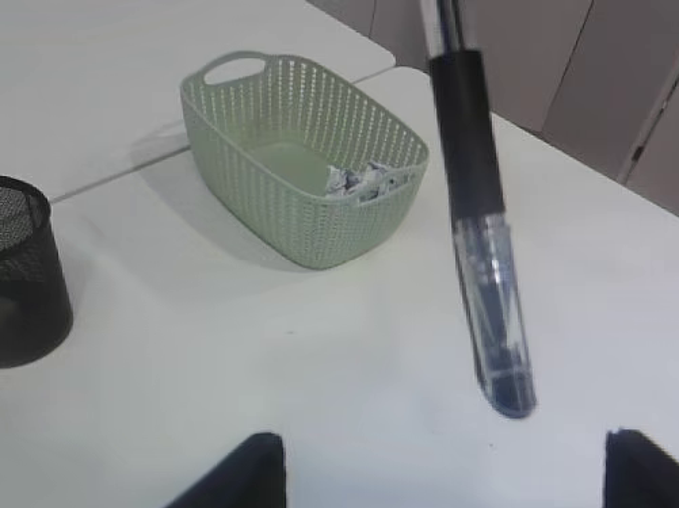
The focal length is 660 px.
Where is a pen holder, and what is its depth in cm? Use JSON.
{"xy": [34, 298], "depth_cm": 44.5}
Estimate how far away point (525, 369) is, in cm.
12.8
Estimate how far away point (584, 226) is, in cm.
71.9
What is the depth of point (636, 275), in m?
0.68
